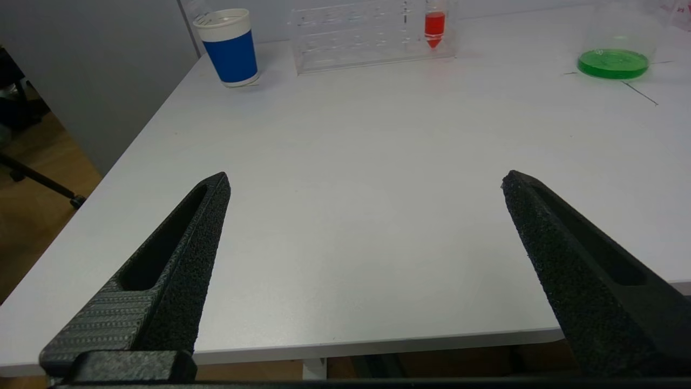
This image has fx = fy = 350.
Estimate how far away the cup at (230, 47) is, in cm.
49.1
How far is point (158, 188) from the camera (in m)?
0.359
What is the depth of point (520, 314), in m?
0.215
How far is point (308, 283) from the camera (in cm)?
25.0
